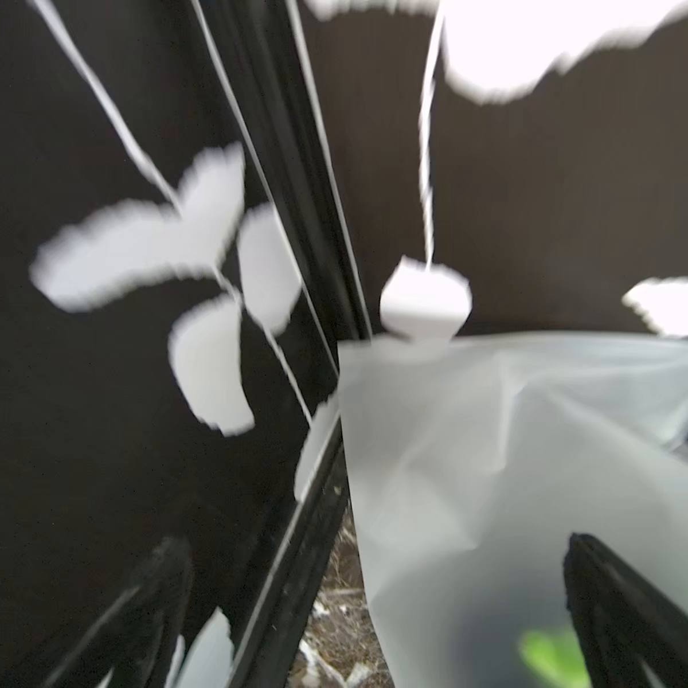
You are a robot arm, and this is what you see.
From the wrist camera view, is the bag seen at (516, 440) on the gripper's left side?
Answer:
no
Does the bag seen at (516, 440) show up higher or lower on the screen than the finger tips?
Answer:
higher
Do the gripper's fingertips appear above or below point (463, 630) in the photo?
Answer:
above
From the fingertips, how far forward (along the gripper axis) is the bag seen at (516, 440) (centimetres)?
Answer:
12.7
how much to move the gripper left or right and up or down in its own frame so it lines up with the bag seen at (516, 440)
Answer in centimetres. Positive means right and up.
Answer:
9.2, -7.9
